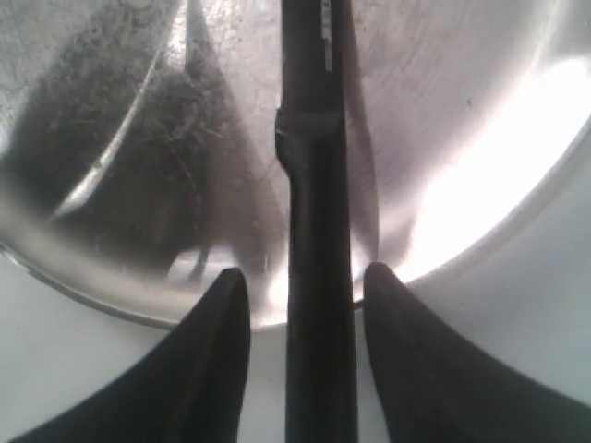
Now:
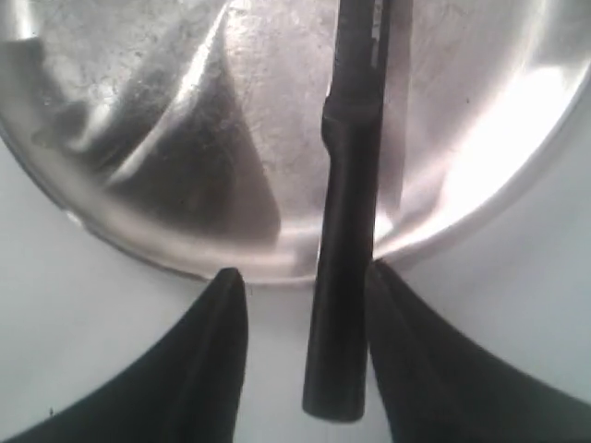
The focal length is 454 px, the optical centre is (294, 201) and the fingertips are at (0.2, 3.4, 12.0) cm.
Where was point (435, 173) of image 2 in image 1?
[426, 192]
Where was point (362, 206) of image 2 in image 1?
[332, 244]
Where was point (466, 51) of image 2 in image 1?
[469, 40]
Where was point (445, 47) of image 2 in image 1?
[442, 34]
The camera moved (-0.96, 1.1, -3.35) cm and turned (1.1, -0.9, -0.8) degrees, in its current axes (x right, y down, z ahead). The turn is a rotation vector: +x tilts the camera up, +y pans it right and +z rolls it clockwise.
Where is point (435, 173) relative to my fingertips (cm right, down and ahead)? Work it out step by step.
Same point in image 1: (426, 192)
Lens distortion: small
Without the rotation = (426, 192) rotated by (-1.1, 0.9, 0.8) degrees = (434, 203)
Parallax in y = 203 - 173 = 30 px
Pixels from centre = 203 - 201 = 2 px
Depth = (focal length × move down - pixels from centre × move ahead) / parallax = (454 × 1.1 - 2 × (-3.35)) / 30 = (499.4 - (-6.7)) / 30 = 506.1 / 30 = 16.9 cm
Right of the camera = (x - centre x) × depth / focal length = (435 - 294) × 16.9 / 454 = 5.2 cm
Down from the camera = (y - centre y) × depth / focal length = (173 - 201) × 16.9 / 454 = -1.0 cm
Offset = (right, down, depth) - fingertips = (5.2, -1.0, 16.9) - (0.2, 3.4, 12.0) = (5.0, -4.4, 4.9) cm
If I closed now, would that point be between the fingertips? no
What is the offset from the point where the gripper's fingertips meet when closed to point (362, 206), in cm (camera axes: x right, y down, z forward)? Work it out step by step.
Same point in image 1: (332, 244)
Lens distortion: small
Without the rotation = (332, 244) rotated by (-1.1, 0.9, 0.8) degrees = (339, 253)
Parallax in y = 253 - 206 = 47 px
Pixels from centre = 253 - 201 = 52 px
Depth = (focal length × move down - pixels from centre × move ahead) / parallax = (454 × 1.1 - 52 × (-3.35)) / 47 = (499.4 - (-174.2)) / 47 = 673.6 / 47 = 14.3 cm
Right of the camera = (x - centre x) × depth / focal length = (362 - 294) × 14.3 / 454 = 2.1 cm
Down from the camera = (y - centre y) × depth / focal length = (206 - 201) × 14.3 / 454 = 0.2 cm
Offset = (right, down, depth) - fingertips = (2.1, 0.2, 14.3) - (0.2, 3.4, 12.0) = (1.9, -3.2, 2.3) cm
If I closed now, would that point be between the fingertips? no
